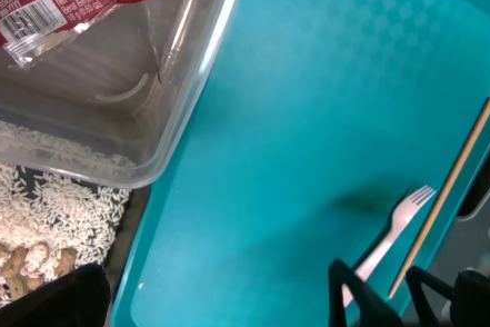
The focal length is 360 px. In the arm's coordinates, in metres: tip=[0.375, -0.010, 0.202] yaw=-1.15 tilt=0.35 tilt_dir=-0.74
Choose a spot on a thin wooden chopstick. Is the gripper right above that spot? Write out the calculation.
Thin wooden chopstick: pixel (488, 108)
Going straight down, the gripper lands at: (196, 119)
Error right in the picture: about 0.288 m
Error up in the picture: about -0.004 m
Picture right, in the arm's axes = (cos(yaw), sin(yaw)) = (cos(-1.15), sin(-1.15)) = (0.408, -0.913)
Picture up, in the arm's axes = (-sin(yaw), cos(yaw)) = (0.913, 0.408)
Move = error right * picture right + error up * picture up = 0.288 * (0.408, -0.913) + (-0.004) * (0.913, 0.408) = (0.114, -0.265) m
Goal = tip + move = (0.375, -0.010) + (0.114, -0.265) = (0.489, -0.275) m
Length of the move = sqrt(0.114^2 + (-0.265)^2) = 0.288 m
Lined up (within 0.02 m)? 0.288 >= 0.02, so no
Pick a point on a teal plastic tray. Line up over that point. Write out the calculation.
Teal plastic tray: pixel (375, 42)
Going straight down, the gripper lands at: (196, 119)
Error right in the picture: about 0.152 m
Error up in the picture: about 0.059 m
Picture right, in the arm's axes = (cos(yaw), sin(yaw)) = (cos(-1.15), sin(-1.15)) = (0.408, -0.913)
Picture up, in the arm's axes = (-sin(yaw), cos(yaw)) = (0.913, 0.408)
Move = error right * picture right + error up * picture up = 0.152 * (0.408, -0.913) + 0.059 * (0.913, 0.408) = (0.116, -0.115) m
Goal = tip + move = (0.375, -0.010) + (0.116, -0.115) = (0.491, -0.125) m
Length of the move = sqrt(0.116^2 + (-0.115)^2) = 0.163 m
Lined up before moving (within 0.02 m)? 0.163 >= 0.02, so no
